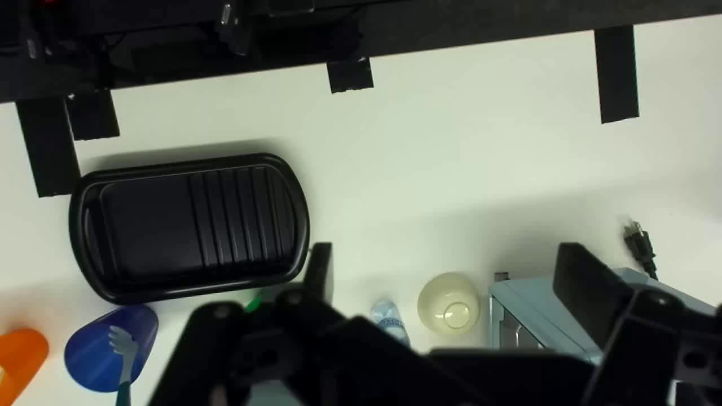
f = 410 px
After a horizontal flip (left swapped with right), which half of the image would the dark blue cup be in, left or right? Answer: right
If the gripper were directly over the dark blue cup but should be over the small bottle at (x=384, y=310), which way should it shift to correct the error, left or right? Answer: right
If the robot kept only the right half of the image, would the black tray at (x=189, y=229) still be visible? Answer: no
